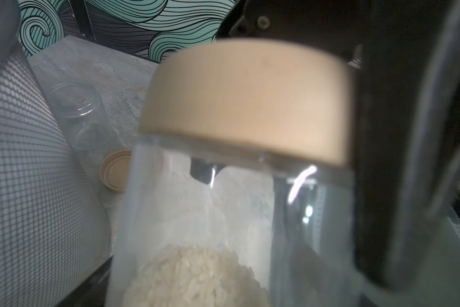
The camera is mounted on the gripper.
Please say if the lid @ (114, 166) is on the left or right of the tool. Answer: left
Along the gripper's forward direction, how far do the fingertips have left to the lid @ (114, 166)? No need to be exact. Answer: 24 cm
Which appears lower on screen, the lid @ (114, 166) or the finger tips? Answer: the finger tips
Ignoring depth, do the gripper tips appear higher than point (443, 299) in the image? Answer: yes
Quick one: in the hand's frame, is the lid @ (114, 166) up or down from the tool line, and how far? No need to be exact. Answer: down: 8 cm
